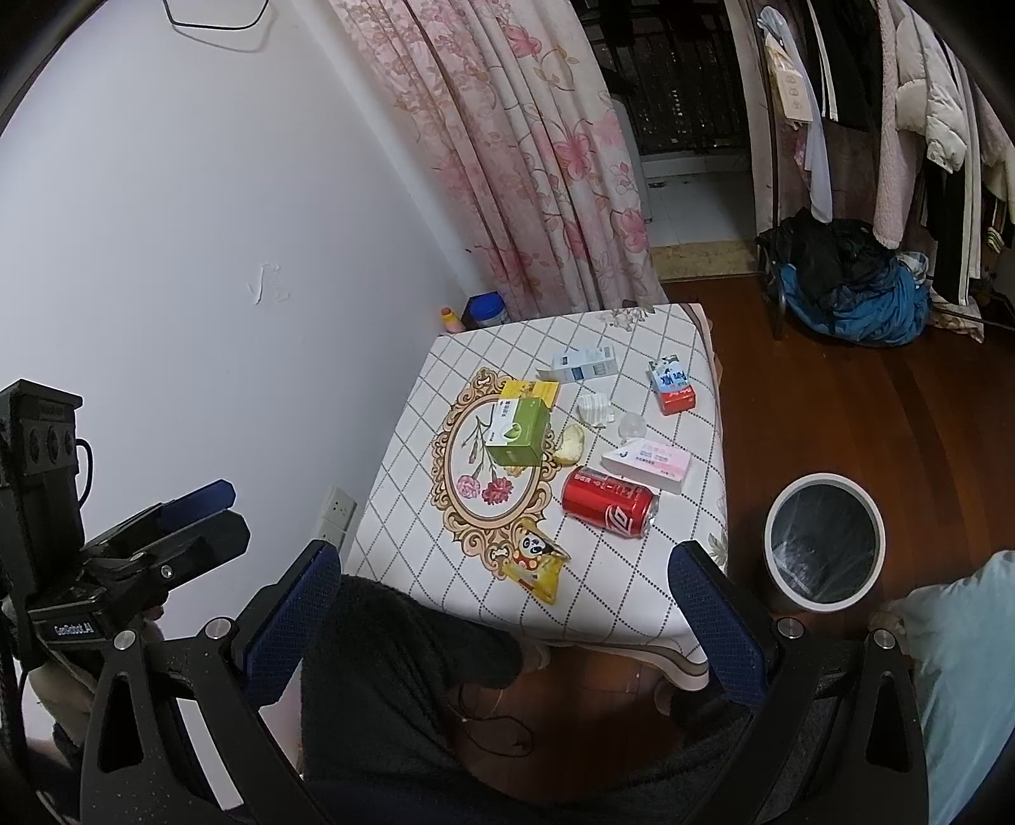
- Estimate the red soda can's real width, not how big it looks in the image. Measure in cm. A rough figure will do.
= 6
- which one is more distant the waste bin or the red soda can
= waste bin
